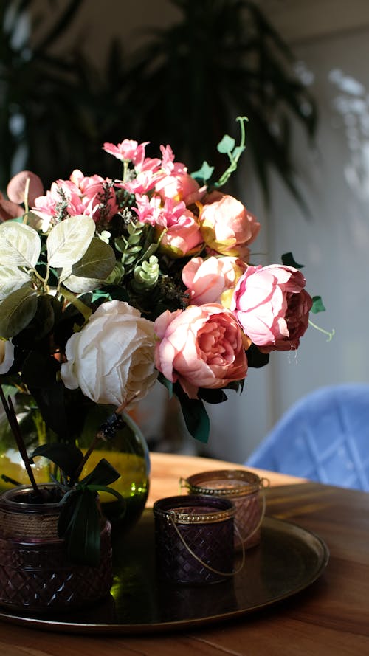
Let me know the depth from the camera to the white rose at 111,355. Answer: Depth: 97.0cm.
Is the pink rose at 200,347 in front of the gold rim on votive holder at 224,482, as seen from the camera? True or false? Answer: True.
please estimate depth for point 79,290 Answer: The depth is 101.7cm.
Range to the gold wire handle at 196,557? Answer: I'd say 107.2cm.
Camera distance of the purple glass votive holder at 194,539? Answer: Estimated at 106.8cm.
